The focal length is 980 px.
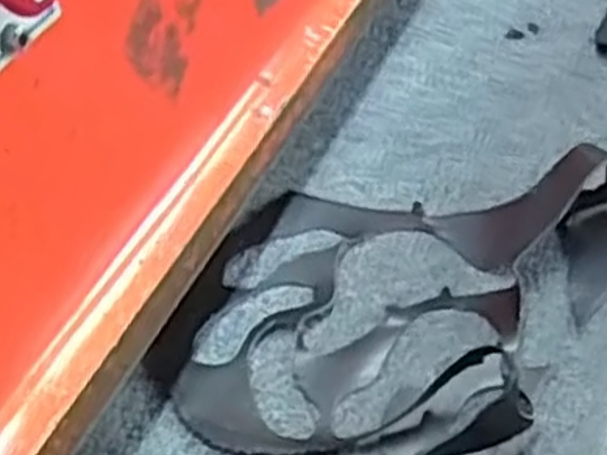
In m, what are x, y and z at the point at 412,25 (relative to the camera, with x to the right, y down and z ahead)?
(0.082, -0.151, 0.744)

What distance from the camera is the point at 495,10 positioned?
29.35 inches

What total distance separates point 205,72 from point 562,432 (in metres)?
0.26

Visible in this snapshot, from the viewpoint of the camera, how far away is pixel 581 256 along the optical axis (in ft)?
1.75

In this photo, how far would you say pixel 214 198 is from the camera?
1.691 ft

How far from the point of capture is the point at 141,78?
47.5 centimetres

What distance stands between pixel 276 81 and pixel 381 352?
0.580 ft

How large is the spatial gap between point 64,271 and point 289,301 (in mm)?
141

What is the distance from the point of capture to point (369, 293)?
0.54m

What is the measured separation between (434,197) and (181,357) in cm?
18.3

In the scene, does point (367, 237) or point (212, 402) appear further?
point (367, 237)

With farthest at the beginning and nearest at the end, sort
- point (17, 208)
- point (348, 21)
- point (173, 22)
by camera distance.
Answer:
1. point (348, 21)
2. point (173, 22)
3. point (17, 208)

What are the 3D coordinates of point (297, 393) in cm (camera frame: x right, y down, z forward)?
(-0.3, 8.4, 49.5)

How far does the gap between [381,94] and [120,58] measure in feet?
0.87

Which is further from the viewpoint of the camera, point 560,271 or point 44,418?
point 560,271

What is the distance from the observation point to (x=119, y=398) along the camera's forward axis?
506mm

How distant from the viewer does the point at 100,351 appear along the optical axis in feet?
1.46

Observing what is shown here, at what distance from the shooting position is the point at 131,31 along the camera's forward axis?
0.46m

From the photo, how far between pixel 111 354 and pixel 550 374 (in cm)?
21.3

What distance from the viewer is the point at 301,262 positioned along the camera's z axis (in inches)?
22.28

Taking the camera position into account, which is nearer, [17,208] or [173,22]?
[17,208]

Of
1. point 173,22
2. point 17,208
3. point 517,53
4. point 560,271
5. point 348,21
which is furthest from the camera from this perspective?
point 517,53

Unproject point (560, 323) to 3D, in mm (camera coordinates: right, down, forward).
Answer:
(135, 50, 506)
